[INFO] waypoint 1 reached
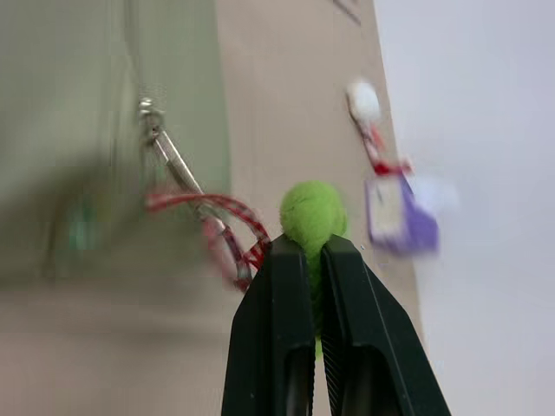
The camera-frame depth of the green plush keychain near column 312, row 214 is 0.085 m.
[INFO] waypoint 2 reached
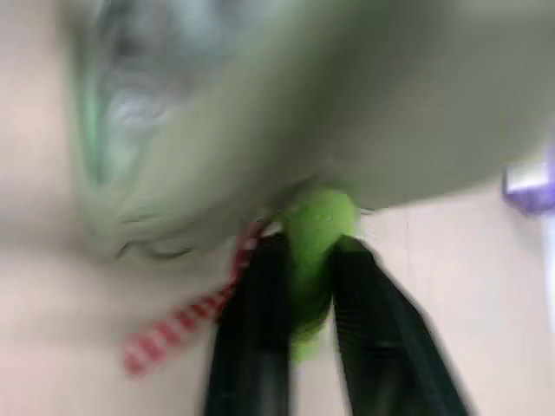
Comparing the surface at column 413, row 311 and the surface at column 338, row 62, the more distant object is the surface at column 338, row 62.
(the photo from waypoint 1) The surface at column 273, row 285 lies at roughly 0.067 m from the camera.
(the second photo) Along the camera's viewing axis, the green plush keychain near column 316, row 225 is 0.086 m out.
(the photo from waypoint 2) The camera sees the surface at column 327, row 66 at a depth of 0.096 m.
